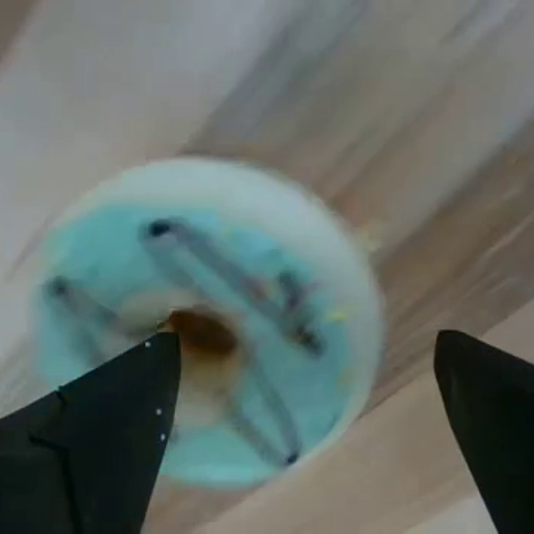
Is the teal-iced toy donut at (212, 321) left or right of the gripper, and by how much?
left: 2.2 cm

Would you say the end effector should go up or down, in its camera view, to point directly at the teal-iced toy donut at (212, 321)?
up

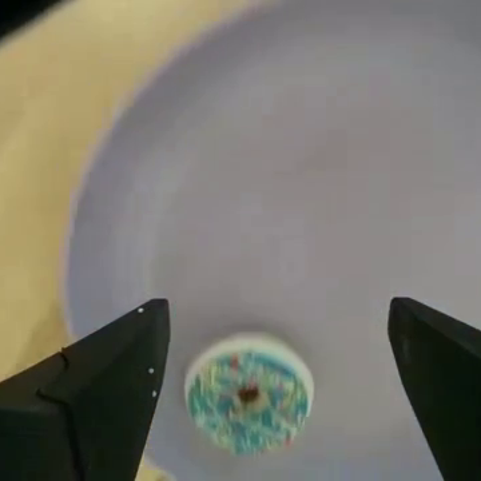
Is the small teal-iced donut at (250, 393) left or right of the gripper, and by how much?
left: 0.8 cm

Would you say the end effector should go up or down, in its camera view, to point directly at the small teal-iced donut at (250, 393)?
down

